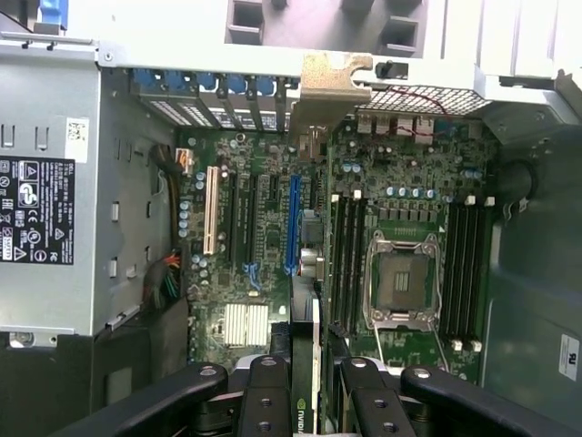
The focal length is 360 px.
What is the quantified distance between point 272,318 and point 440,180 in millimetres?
222

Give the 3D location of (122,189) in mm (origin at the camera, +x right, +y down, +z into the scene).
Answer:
(-118, -23, 251)

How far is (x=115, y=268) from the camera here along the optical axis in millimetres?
243

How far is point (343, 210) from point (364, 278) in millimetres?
72

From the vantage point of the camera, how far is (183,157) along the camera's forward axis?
33.5 centimetres

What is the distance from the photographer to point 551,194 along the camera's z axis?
0.288 metres

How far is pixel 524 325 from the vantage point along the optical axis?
31.4 centimetres

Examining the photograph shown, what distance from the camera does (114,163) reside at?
0.774 feet

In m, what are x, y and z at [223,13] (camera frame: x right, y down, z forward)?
(-0.070, -0.219, 0.371)

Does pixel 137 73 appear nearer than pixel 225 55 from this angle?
No

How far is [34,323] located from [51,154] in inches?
4.11

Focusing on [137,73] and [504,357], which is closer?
[137,73]

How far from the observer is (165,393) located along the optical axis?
0.087 m

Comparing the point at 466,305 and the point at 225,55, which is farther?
the point at 466,305

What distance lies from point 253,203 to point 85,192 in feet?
0.555

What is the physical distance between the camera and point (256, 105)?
10.47 inches

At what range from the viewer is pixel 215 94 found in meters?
0.250

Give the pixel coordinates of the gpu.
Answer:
(328,87)
